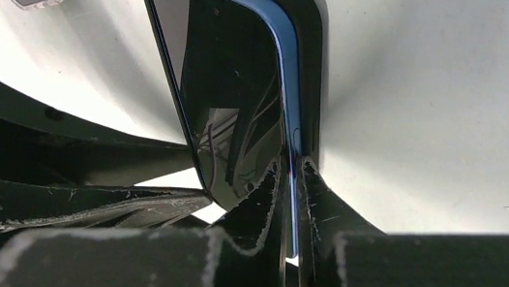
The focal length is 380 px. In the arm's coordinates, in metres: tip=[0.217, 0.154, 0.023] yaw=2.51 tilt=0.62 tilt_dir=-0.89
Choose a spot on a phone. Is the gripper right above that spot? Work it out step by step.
Phone: pixel (236, 27)
Where the gripper would land: (311, 140)
Offset right in the picture: about -0.024 m
Offset up in the picture: about 0.049 m
Picture right, in the arm's axes = (cos(yaw), sin(yaw)) = (cos(2.51), sin(2.51)) = (-0.807, 0.590)
Picture up, in the arm's axes = (-sin(yaw), cos(yaw)) = (-0.590, -0.807)
Move = offset right * picture right + offset up * picture up = -0.024 * (-0.807, 0.590) + 0.049 * (-0.590, -0.807) = (-0.010, -0.054) m
Goal = tip + move = (0.217, 0.154) + (-0.010, -0.054) = (0.207, 0.100) m
Distance to move = sqrt((-0.010)^2 + (-0.054)^2) = 0.055 m
Lined up (within 0.02 m)? 0.055 >= 0.02, so no
